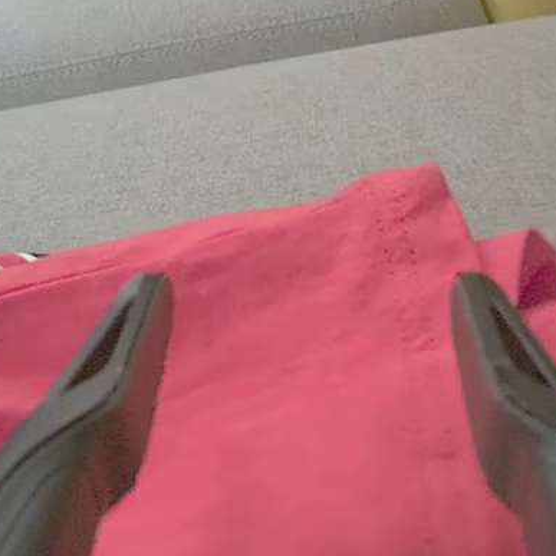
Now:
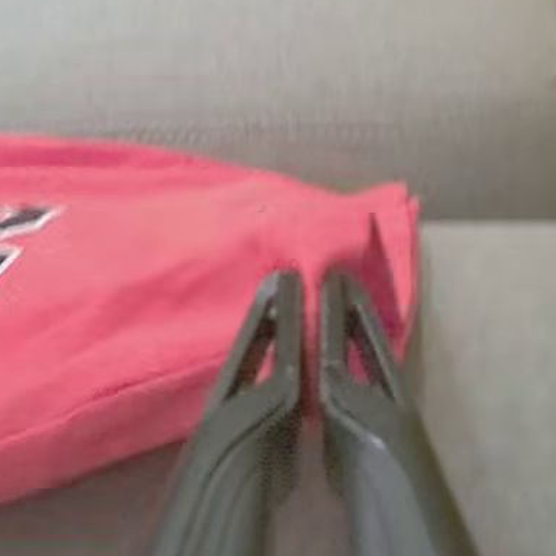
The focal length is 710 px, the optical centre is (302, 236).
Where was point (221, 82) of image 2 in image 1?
[213, 6]
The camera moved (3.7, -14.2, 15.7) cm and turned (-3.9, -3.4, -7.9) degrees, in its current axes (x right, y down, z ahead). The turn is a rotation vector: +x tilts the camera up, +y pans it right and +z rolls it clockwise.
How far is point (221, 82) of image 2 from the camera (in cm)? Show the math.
Same point in image 1: (213, 6)
Lens distortion: small
With the camera's turn undone = (213, 6) rotated by (3.9, 3.4, 7.9) degrees = (290, -55)
Parallax in y = -55 - 82 = -137 px
Pixels from centre = -55 - 236 = -291 px
Depth = (focal length * move down - pixels from centre * move ahead) / parallax = (710 * (-14.2) - (-291) * 15.7) / (-137) = (-10082 - (-4568.7)) / (-137) = -5513.3 / (-137) = 40.2 cm
